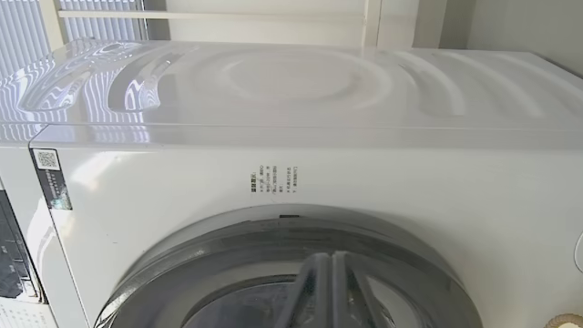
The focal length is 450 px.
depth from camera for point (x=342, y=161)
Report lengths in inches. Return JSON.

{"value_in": 16.2}

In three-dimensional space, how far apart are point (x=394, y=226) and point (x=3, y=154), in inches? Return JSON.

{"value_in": 14.4}

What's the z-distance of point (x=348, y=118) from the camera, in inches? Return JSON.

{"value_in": 17.9}

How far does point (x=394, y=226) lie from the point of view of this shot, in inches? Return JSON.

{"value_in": 17.5}

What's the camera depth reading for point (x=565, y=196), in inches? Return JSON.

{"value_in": 17.2}

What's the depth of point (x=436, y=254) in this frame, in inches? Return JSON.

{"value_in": 17.5}

